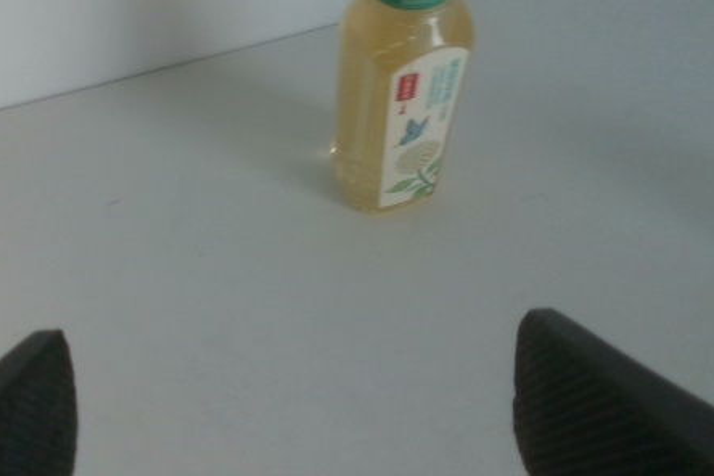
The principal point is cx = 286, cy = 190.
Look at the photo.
Locate the tea bottle relative to the gripper fingertips. Express the answer as x, y, z in centimeters on the camera axes x right, y up, z backward.
Answer:
(5.2, 8.8, -23.0)
